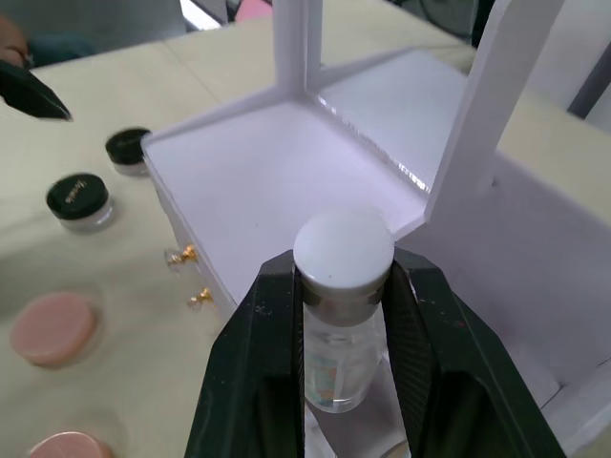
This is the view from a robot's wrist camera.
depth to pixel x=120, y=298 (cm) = 31
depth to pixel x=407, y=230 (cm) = 20
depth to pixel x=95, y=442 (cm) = 24
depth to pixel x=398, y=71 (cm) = 30
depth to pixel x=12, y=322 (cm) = 29
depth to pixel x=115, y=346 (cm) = 28
